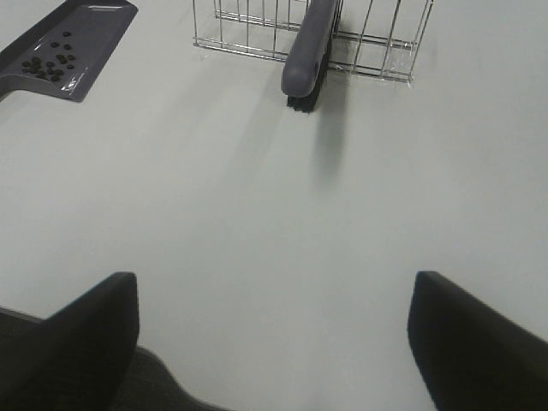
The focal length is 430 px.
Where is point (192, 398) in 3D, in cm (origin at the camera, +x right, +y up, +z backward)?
(-5.9, -15.1, -31.3)

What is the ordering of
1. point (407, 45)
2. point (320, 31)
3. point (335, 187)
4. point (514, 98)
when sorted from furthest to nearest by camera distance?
point (407, 45)
point (514, 98)
point (335, 187)
point (320, 31)

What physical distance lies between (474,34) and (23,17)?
641mm

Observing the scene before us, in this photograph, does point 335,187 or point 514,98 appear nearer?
point 335,187

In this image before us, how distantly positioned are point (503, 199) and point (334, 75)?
9.99 inches

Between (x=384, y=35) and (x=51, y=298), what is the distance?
540 mm

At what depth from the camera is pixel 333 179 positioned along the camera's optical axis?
0.45 meters

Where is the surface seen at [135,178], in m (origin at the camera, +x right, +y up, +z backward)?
(-0.141, 0.012, -0.437)

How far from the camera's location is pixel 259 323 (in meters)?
0.35

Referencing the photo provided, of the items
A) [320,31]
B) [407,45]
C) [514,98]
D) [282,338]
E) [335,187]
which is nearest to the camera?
[282,338]

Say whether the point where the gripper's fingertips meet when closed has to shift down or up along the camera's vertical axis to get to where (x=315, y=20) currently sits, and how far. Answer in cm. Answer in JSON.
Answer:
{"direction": "up", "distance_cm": 18.9}

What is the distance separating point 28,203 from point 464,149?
45.9 centimetres

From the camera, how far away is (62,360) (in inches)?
3.12

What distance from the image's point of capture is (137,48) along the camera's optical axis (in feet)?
1.89

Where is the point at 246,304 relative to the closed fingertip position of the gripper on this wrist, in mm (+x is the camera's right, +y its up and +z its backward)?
(-24, -64, -239)

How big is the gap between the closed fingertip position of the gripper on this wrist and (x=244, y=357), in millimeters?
235

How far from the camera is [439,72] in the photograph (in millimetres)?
579

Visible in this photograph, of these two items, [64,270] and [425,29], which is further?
[425,29]

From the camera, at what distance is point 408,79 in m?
0.56

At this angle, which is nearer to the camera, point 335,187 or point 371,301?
point 371,301

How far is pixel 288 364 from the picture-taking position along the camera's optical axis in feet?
1.09

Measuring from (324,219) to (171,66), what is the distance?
0.30 metres

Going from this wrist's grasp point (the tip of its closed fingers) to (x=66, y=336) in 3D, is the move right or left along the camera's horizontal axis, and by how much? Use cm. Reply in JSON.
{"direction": "left", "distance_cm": 4.0}

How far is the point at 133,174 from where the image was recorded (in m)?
0.44

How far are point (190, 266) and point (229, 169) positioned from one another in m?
0.12

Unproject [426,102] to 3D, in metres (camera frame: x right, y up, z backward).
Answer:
(0.190, 0.110, -0.537)

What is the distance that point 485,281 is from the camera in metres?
0.39
